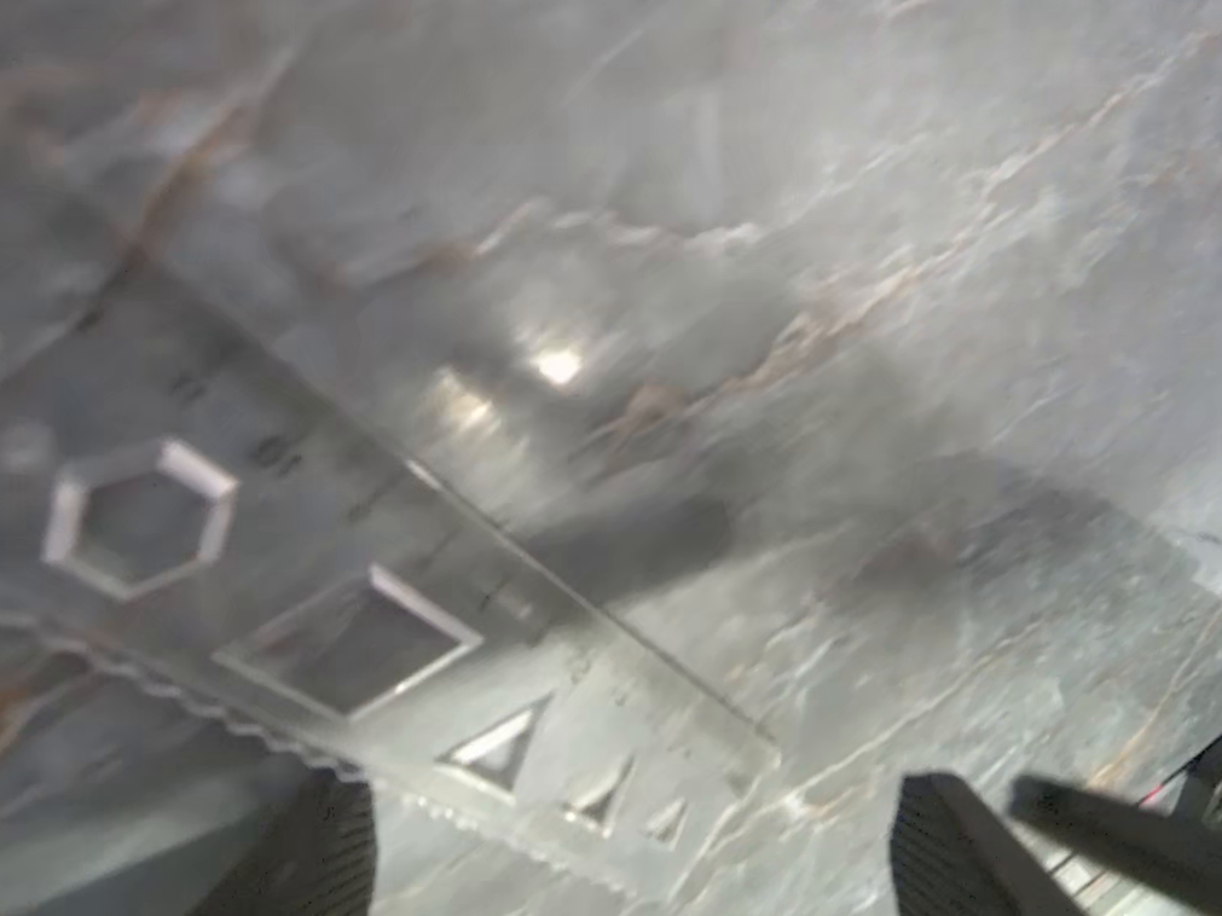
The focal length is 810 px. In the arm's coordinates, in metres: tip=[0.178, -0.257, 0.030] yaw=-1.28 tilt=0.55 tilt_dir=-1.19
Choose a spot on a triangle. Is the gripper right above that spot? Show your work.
Triangle: pixel (490, 757)
Spot straight below the gripper: (549, 721)
Gap right in the picture ≈ -0.009 m
Gap up in the picture ≈ -0.002 m
Picture right, in the arm's axes = (cos(yaw), sin(yaw)) = (cos(-1.28), sin(-1.28)) = (0.287, -0.958)
Picture up, in the arm's axes = (-sin(yaw), cos(yaw)) = (0.958, 0.287)
Move = gap right · picture right + gap up · picture up = -0.009 · (0.287, -0.958) + (-0.002) · (0.958, 0.287) = (-0.004, 0.008) m
New position = tip + move = (0.178, -0.257) + (-0.004, 0.008) = (0.174, -0.249) m
Length of the move = √((-0.004)² + 0.008²) = 0.009 m
Lined up (within 0.02 m)? 0.009 < 0.02, so yes
